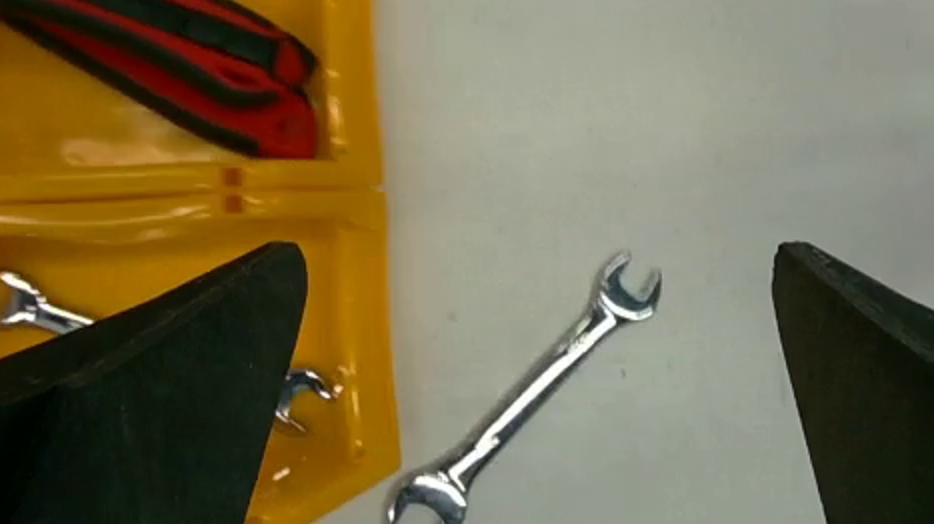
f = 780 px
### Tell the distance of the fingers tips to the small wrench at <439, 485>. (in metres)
about 0.250 m

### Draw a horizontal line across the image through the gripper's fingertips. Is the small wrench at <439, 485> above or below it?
below

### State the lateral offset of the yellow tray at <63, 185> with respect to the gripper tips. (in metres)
left by 0.161 m

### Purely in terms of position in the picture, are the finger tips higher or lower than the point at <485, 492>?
higher

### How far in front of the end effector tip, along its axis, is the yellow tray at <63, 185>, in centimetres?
about 7.6 cm

